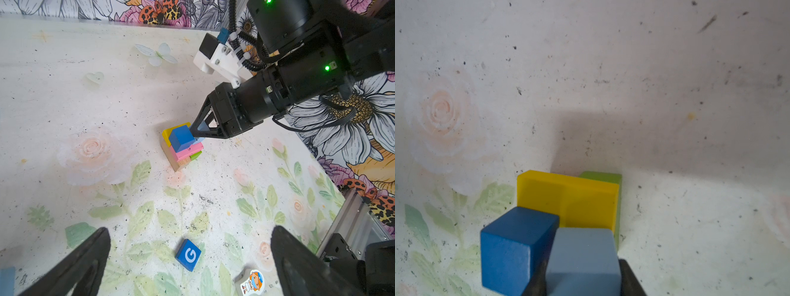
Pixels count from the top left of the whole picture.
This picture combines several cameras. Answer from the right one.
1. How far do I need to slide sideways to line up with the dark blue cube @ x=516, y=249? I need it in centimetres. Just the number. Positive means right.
-2.9
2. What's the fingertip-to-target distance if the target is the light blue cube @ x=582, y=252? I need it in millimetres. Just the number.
17
